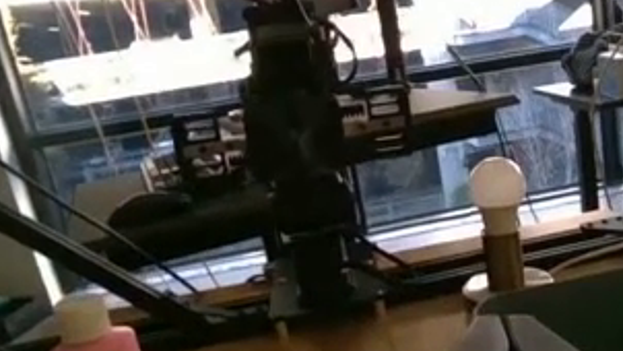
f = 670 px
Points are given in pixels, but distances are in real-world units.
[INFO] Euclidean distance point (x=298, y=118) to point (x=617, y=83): 207 cm.
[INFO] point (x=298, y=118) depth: 51 cm.
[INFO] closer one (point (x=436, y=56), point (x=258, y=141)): Point (x=258, y=141).
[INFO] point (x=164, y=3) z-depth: 359 cm.
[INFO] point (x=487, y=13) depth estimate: 347 cm.
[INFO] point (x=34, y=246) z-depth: 72 cm.
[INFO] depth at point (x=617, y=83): 224 cm.
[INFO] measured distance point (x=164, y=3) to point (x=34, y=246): 305 cm.
